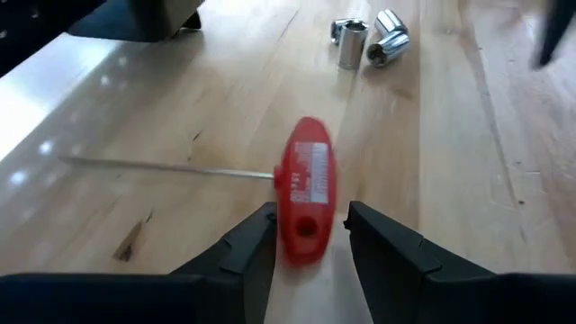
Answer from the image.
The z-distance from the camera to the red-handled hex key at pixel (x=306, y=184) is 11.7 cm.
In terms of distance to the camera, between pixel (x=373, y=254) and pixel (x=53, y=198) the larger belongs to pixel (x=53, y=198).
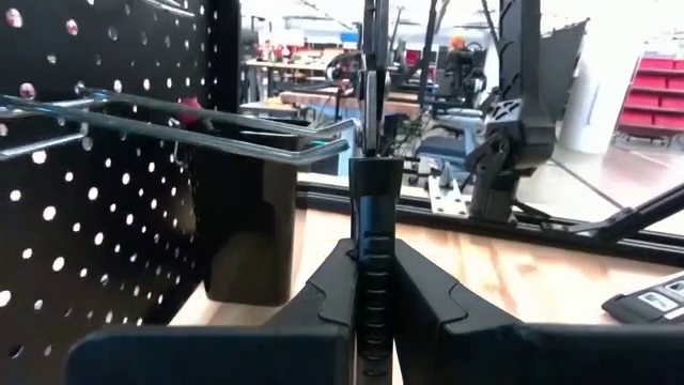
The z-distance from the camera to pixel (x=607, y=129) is 455.1 cm.
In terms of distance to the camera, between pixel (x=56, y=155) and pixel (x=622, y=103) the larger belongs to pixel (x=622, y=103).
